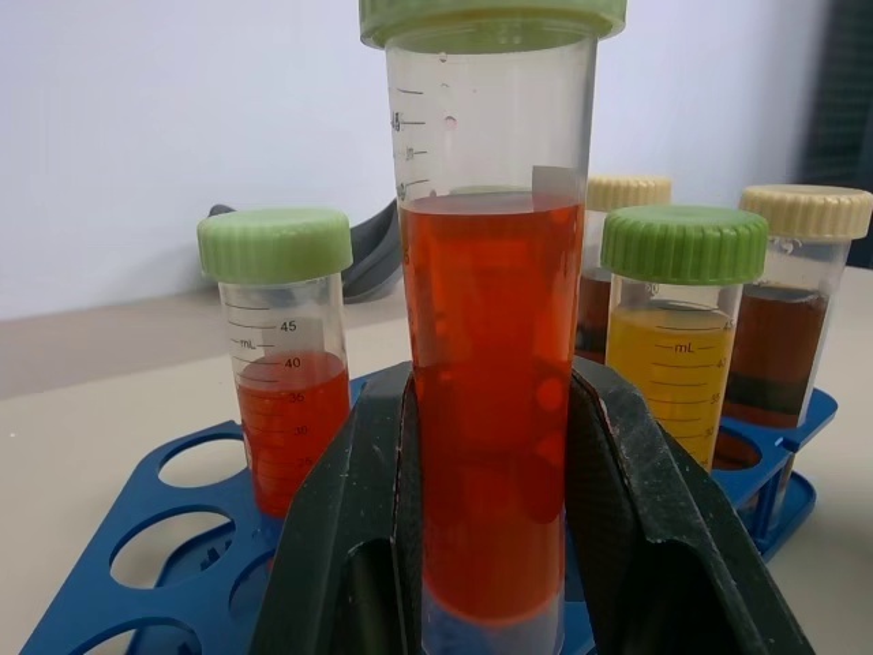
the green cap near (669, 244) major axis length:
34mm
